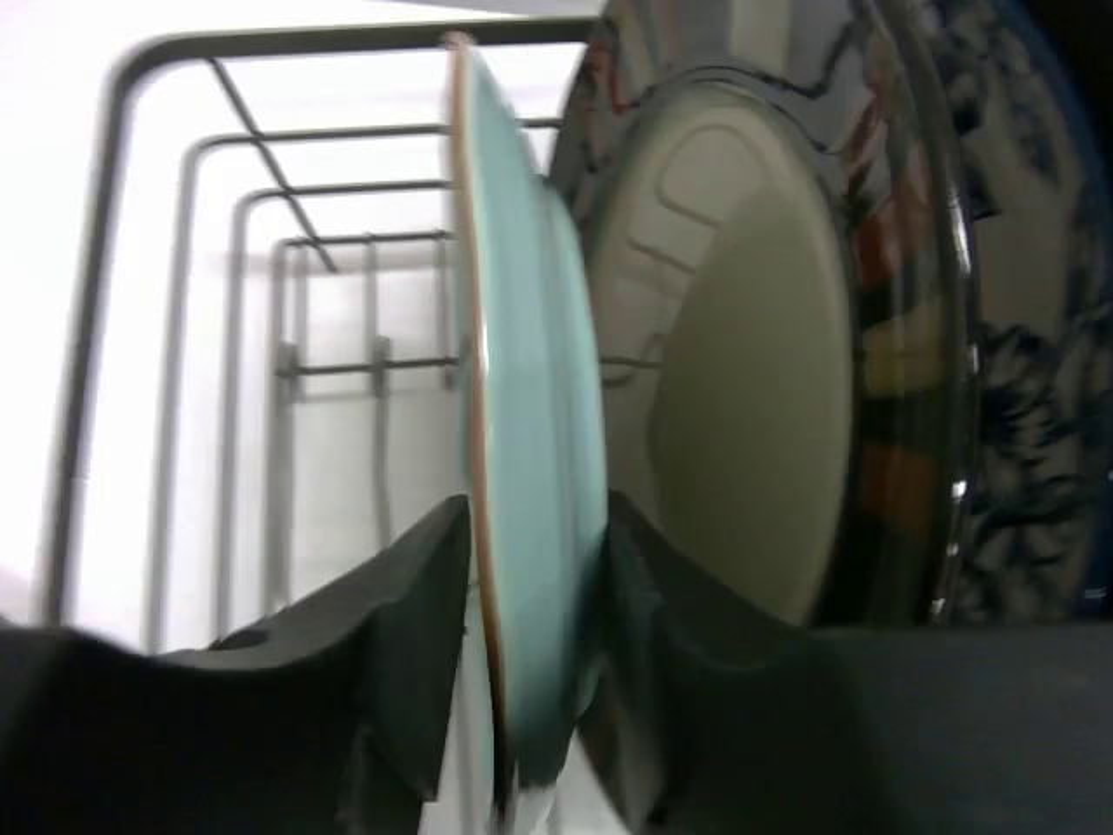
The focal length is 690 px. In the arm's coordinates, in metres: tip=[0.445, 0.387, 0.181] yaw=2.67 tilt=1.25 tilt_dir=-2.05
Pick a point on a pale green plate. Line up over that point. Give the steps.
Pale green plate: at (531, 400)
Spot straight below the gripper: (535, 511)
Offset right in the picture ≈ 0.000 m
Offset up in the picture ≈ 0.006 m
Picture right, in the arm's axes = (cos(yaw), sin(yaw)) = (cos(2.67), sin(2.67)) = (-0.891, 0.454)
Picture up, in the arm's axes = (-sin(yaw), cos(yaw)) = (-0.454, -0.891)
Move = offset right × picture right + offset up × picture up = 0.000 × (-0.891, 0.454) + 0.006 × (-0.454, -0.891) = (-0.003, -0.005) m
Goal = tip + move = (0.445, 0.387) + (-0.003, -0.005) = (0.442, 0.382) m
Distance to move = √((-0.003)² + (-0.005)²) = 0.006 m
Already lined up (within 0.02 m)? 0.006 < 0.02, so yes
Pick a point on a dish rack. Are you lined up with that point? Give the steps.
Dish rack: at (193, 261)
Spot straight below the gripper: (535, 511)
Offset right in the picture ≈ -0.166 m
Offset up in the picture ≈ 0.153 m
Picture right, in the arm's axes = (cos(yaw), sin(yaw)) = (cos(2.67), sin(2.67)) = (-0.891, 0.454)
Picture up, in the arm's axes = (-sin(yaw), cos(yaw)) = (-0.454, -0.891)
Move = offset right × picture right + offset up × picture up = -0.166 × (-0.891, 0.454) + 0.153 × (-0.454, -0.891) = (0.078, -0.212) m
Goal = tip + move = (0.445, 0.387) + (0.078, -0.212) = (0.523, 0.175) m
Distance to move = √(0.078² + (-0.212)²) = 0.226 m
Lined up (within 0.02 m)? 0.226 ≥ 0.02, so no
